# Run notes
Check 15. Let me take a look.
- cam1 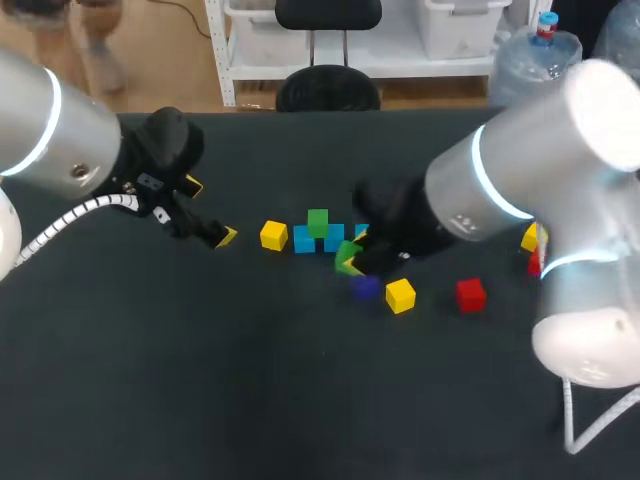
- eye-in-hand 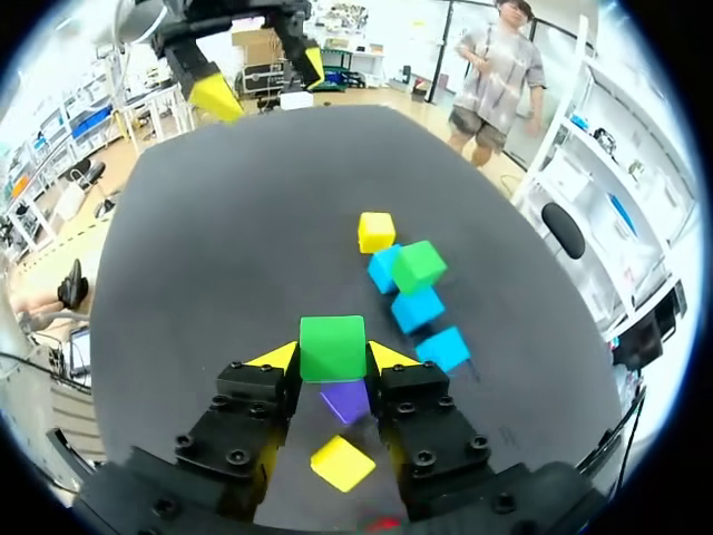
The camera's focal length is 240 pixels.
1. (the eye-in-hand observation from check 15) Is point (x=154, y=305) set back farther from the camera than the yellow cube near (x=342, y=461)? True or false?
True
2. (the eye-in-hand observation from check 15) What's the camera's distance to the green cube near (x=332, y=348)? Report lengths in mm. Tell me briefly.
Roughly 98 mm.
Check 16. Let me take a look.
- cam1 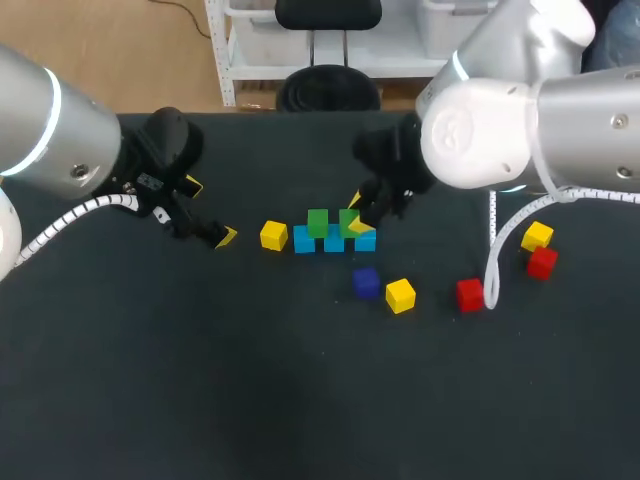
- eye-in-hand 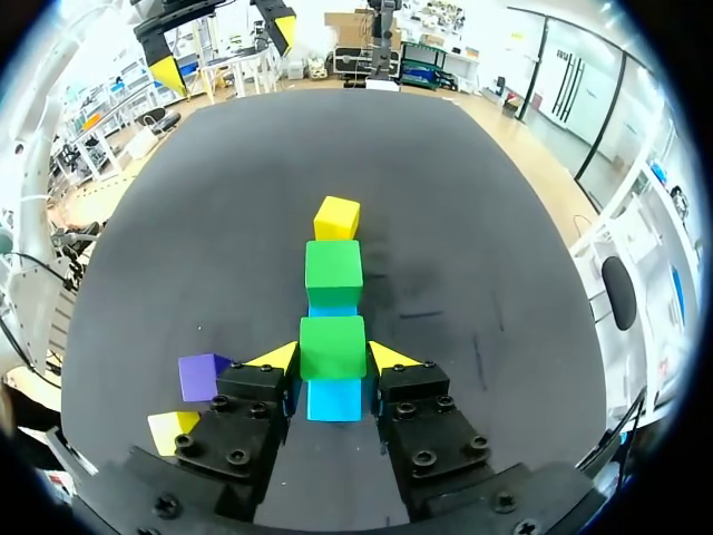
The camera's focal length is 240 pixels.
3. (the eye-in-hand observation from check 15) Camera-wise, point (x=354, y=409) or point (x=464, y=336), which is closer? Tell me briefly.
Point (x=354, y=409) is in front.
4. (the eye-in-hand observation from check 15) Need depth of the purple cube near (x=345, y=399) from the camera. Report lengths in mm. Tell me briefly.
134 mm.
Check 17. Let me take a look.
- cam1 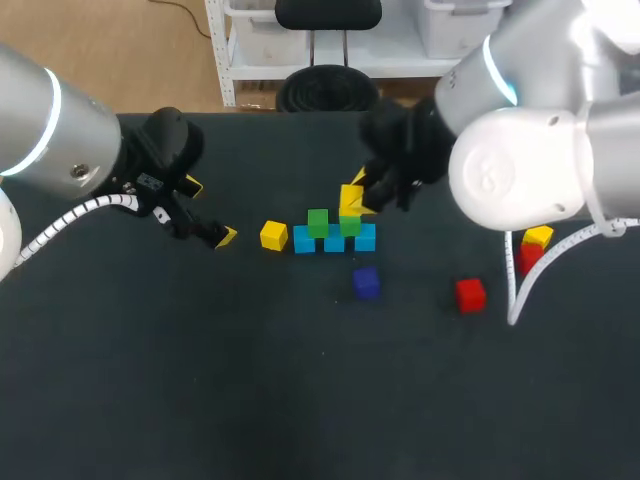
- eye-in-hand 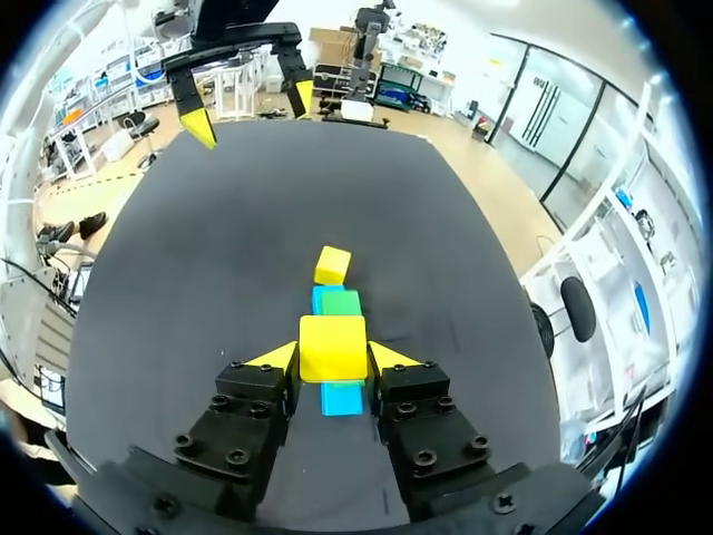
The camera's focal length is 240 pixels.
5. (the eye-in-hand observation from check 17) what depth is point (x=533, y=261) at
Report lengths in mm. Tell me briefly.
1538 mm from the camera.
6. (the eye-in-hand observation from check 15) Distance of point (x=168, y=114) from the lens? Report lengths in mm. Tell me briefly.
It's roughly 2204 mm from the lens.
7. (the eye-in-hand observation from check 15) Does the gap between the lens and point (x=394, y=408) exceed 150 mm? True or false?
False
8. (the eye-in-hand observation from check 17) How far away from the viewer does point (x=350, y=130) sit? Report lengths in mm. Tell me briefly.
508 mm.
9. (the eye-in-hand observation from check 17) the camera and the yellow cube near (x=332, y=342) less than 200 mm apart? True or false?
True
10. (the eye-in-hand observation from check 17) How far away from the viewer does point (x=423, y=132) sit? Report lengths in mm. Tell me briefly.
Roughly 2616 mm.
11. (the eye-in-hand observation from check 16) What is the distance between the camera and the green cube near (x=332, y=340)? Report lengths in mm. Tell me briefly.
97 mm or so.
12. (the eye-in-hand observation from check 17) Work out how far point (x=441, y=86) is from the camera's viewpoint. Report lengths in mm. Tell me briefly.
Roughly 3151 mm.
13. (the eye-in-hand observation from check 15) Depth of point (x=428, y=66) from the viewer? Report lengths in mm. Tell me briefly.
3032 mm or so.
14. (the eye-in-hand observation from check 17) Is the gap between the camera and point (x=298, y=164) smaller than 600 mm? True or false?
True
